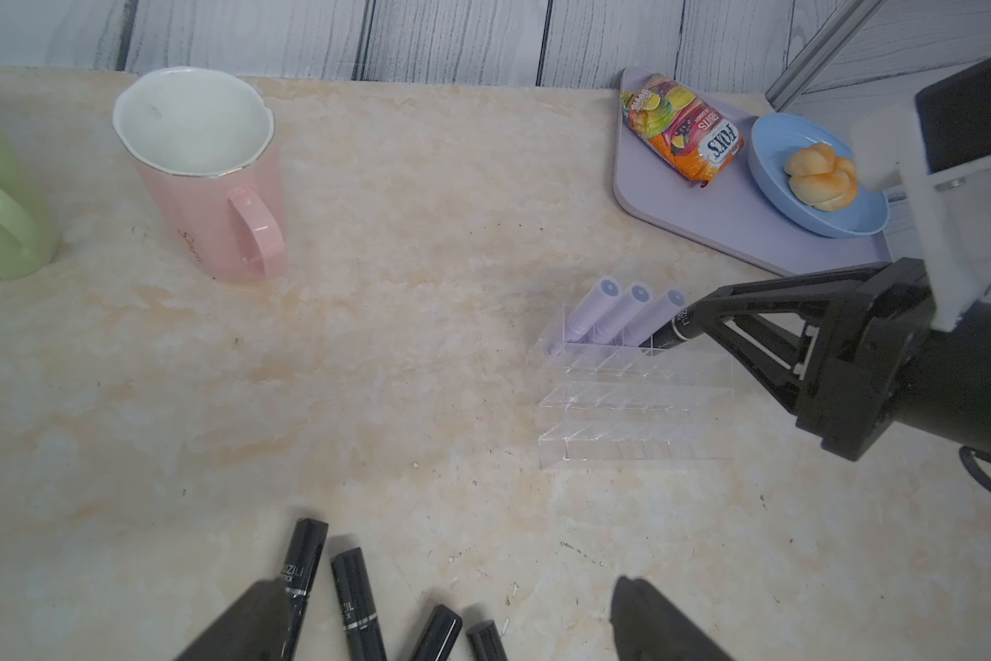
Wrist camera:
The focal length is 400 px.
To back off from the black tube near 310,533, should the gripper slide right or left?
right
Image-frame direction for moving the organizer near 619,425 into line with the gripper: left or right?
left
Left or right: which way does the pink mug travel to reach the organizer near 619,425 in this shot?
right
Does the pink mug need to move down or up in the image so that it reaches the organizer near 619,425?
down
